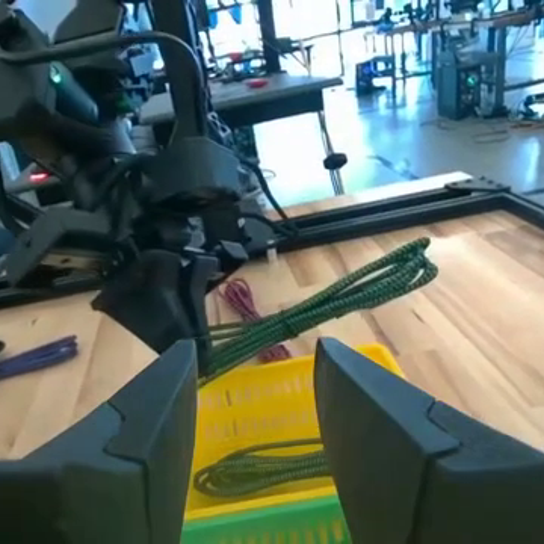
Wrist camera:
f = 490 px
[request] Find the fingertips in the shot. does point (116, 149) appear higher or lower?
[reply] higher
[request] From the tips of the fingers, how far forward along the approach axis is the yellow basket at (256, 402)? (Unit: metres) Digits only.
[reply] 0.193
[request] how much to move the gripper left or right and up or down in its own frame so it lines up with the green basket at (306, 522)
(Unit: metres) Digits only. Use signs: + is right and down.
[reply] (0.034, 0.138)
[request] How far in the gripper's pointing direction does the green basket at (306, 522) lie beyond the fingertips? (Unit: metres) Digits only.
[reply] 0.082
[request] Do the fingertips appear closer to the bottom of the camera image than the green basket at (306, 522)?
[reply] no
